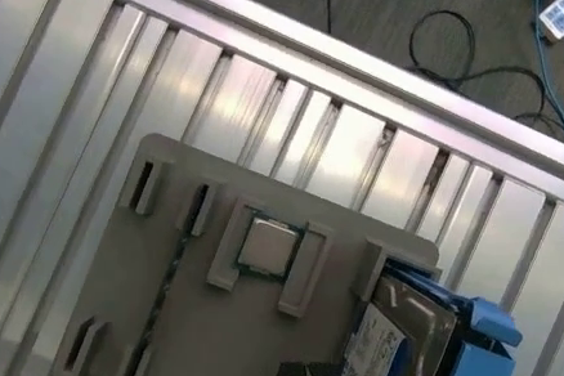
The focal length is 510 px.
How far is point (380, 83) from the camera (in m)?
0.344
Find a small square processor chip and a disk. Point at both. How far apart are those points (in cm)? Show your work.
Small square processor chip: at (263, 245), depth ≈ 32.0 cm
Disk: at (388, 353), depth ≈ 23.6 cm
Gap in the image plane ≈ 7.2 cm
Depth gap = 32.0 − 23.6 = 8.4 cm
Straight-line distance = √(gap in the image plane² + depth gap²) = √(7.2² + 8.4²) = 11.1 cm
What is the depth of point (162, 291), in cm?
31.4
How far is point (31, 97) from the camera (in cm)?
33.8
